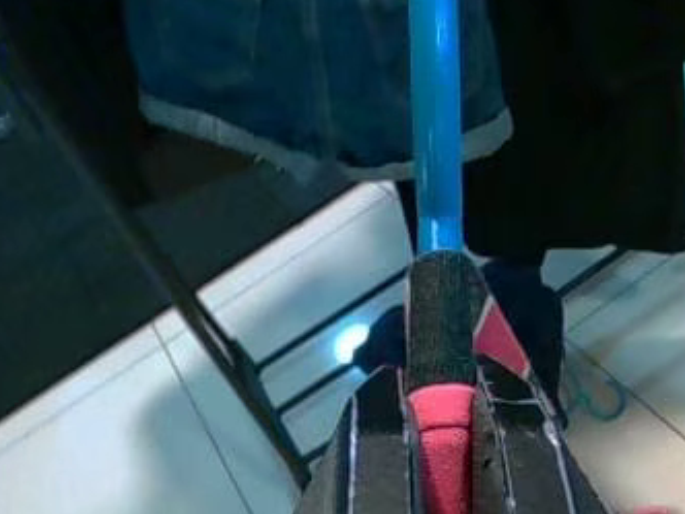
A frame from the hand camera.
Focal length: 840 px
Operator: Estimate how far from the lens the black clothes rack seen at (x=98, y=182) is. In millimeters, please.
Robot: Estimated at 781 mm.
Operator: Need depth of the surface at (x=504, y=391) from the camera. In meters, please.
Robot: 0.090 m from the camera.
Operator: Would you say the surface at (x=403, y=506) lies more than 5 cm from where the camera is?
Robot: Yep.
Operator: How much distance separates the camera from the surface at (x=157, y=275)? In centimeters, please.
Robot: About 83.8 cm.
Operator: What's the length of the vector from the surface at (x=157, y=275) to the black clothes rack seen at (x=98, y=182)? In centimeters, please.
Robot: Somewhere around 11.2 cm.
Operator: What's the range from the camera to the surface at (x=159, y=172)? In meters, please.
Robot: Its depth is about 0.952 m.
